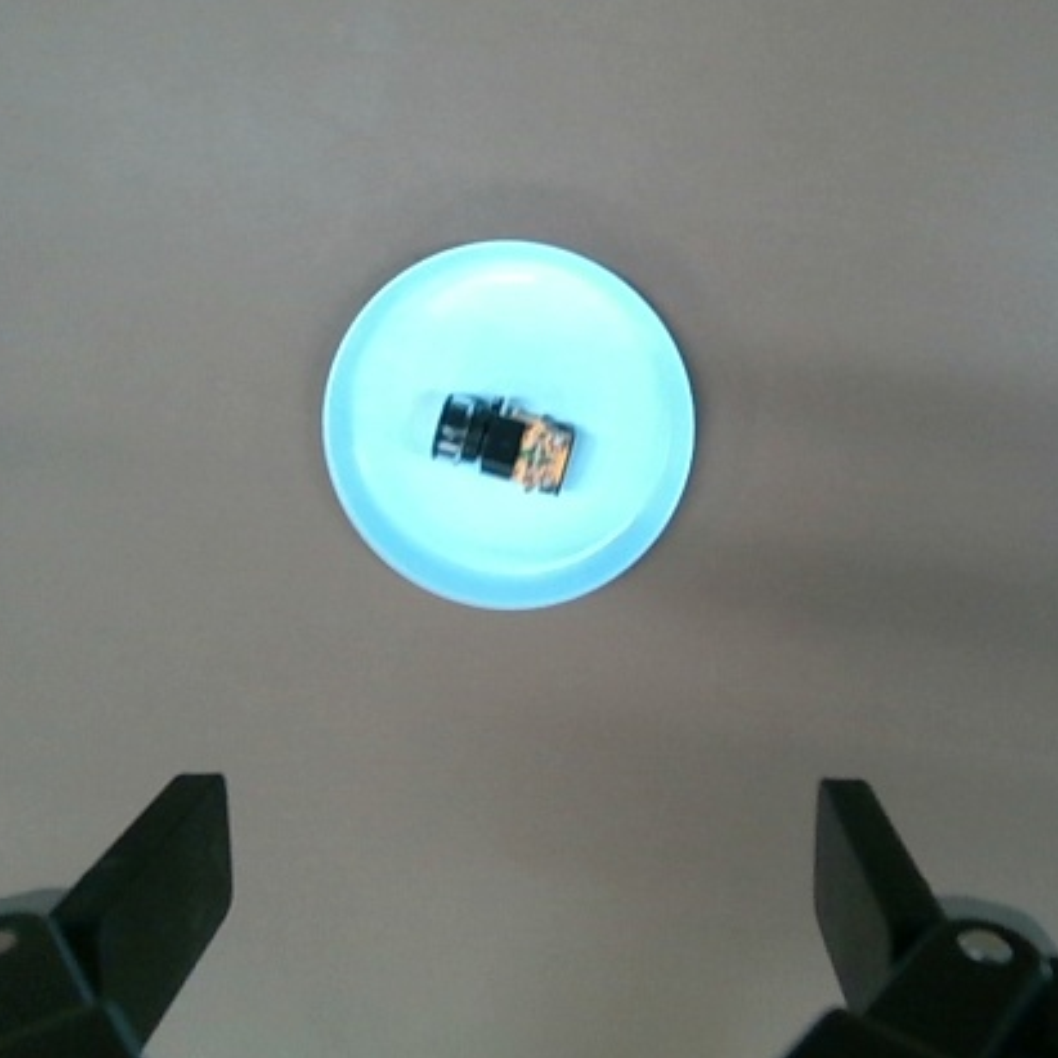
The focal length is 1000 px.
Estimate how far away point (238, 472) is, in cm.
52.7
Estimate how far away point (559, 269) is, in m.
0.494
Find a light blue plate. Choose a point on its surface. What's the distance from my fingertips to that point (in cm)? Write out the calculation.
Where the fingertips would meet: at (522, 833), depth ≈ 16.4 cm
Light blue plate: at (529, 323), depth ≈ 50.3 cm
Forward = object depth − fingertip depth = 50.3 − 16.4 = 33.9 cm
Right of the fingertips ≈ -1.8 cm
Down from the fingertips ≈ -12.9 cm
Straight-line distance = √(forward² + right² + down²) = √(33.9² + (-1.8)² + (-12.9)²) = 36.3 cm
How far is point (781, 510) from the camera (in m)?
0.523
